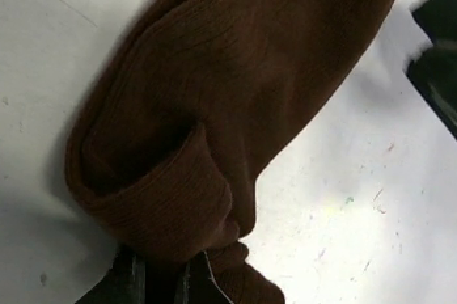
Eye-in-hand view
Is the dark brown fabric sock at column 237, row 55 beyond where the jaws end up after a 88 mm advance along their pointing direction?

no

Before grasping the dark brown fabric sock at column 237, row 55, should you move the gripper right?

yes

